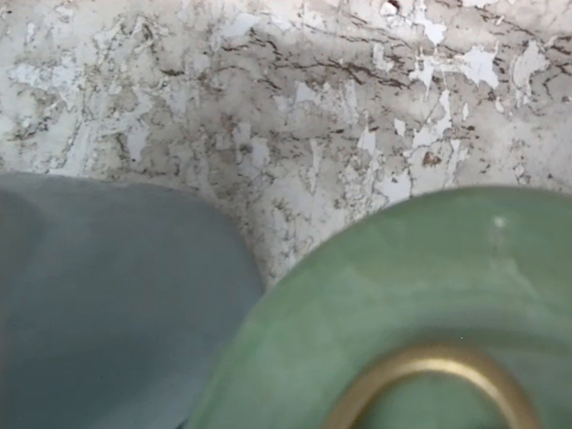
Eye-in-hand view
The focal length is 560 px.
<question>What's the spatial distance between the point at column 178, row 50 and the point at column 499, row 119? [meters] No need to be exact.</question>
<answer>0.11 m.</answer>
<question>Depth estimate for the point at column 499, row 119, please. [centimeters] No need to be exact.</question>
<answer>15 cm.</answer>
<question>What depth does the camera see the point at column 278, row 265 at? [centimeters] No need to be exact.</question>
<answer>18 cm.</answer>
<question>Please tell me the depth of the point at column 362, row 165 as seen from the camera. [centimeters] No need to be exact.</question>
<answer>17 cm.</answer>
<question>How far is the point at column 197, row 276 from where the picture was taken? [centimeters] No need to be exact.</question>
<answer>16 cm.</answer>
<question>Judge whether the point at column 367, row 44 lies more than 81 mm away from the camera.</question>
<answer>Yes.</answer>
